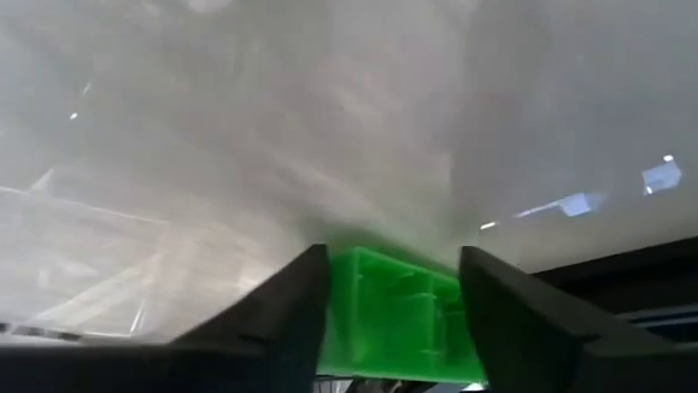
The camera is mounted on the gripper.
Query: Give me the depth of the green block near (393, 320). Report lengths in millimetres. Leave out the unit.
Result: 105
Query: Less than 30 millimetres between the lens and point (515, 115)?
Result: nope
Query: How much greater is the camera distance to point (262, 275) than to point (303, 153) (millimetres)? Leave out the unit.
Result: 63
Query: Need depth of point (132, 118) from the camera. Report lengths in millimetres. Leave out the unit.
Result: 74
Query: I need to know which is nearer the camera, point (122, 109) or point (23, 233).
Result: point (122, 109)
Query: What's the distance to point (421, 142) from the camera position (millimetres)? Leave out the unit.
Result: 76
